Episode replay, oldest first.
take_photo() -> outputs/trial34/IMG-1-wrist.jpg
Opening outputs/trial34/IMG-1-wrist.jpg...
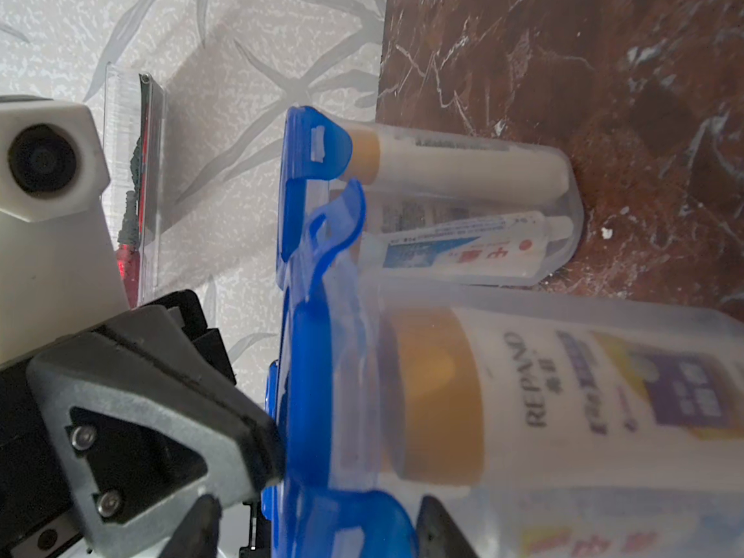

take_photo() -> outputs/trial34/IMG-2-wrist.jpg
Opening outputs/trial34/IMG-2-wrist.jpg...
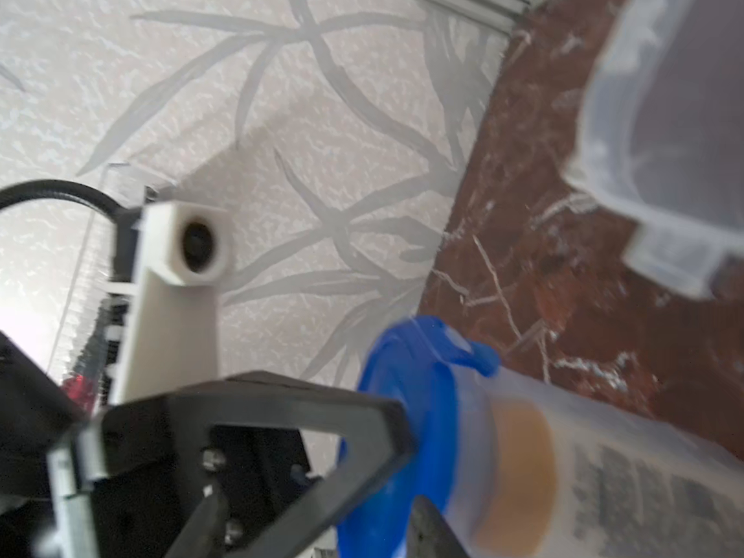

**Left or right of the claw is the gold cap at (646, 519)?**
Aligning the TCP with the gold cap at (646, 519) requires a shift to the right.

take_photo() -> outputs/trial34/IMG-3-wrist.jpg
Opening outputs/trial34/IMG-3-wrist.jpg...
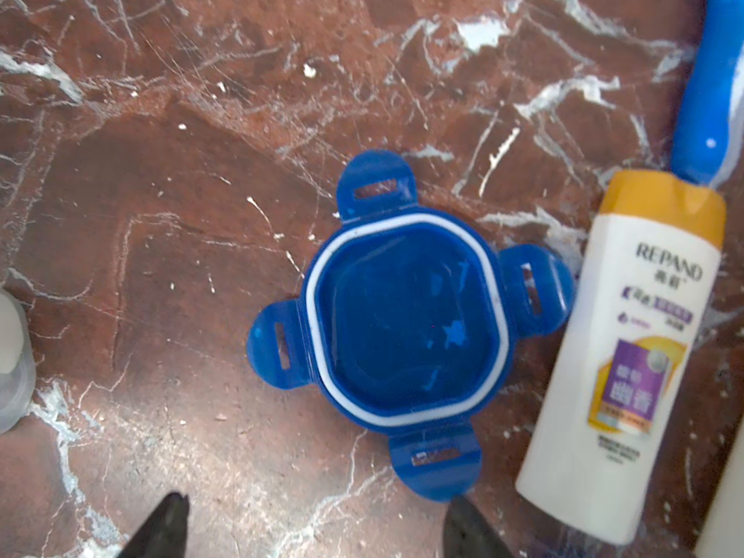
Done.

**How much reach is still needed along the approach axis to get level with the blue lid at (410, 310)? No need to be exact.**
Measured along the approach axis, the fingertips are short of the blue lid at (410, 310) by 9 centimeters.

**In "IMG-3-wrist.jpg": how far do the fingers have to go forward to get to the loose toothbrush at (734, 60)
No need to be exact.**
Projected onto the approach axis, the distance from the fingertips to the loose toothbrush at (734, 60) comes to 12 centimeters.

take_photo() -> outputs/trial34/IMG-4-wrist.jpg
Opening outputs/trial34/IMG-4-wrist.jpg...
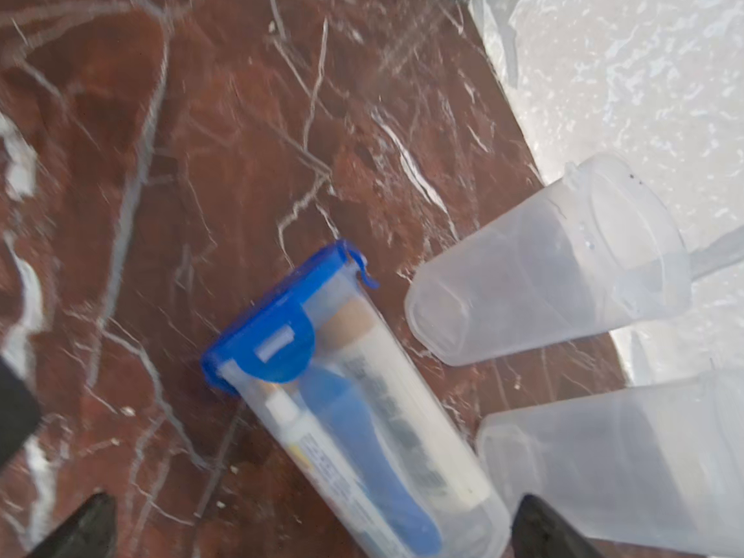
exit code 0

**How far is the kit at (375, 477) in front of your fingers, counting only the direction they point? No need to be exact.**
The gripper's remaining advance to be level with the kit at (375, 477) is 7 centimeters.

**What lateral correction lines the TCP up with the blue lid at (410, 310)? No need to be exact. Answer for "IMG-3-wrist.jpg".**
The lateral offset of the blue lid at (410, 310) from the gripper fingertips is 4 centimeters to the right.

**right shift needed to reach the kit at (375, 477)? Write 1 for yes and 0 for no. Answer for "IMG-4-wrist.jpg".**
1

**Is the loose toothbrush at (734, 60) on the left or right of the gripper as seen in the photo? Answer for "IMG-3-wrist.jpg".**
With the gripper as reference, the loose toothbrush at (734, 60) sits to the right.

